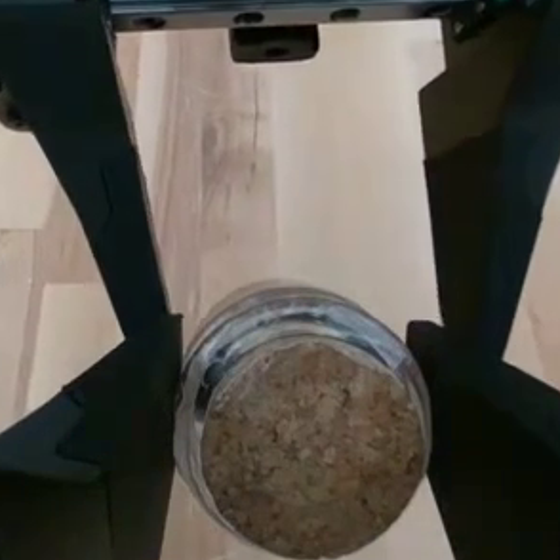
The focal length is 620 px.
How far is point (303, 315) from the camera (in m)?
0.09
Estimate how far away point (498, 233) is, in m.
0.12
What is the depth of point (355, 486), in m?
0.08
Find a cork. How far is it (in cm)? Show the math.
Position in the image: (300, 444)
Endpoints: (213, 396), (406, 504)
Size in pixels = sqrt((406 - 213)^2 + (504 - 396)^2) = 221 px
Actual size: about 3.1 cm
Depth = focal length * actual size / size in pixels = 620 * 3.1 / 221 = 8.7 cm
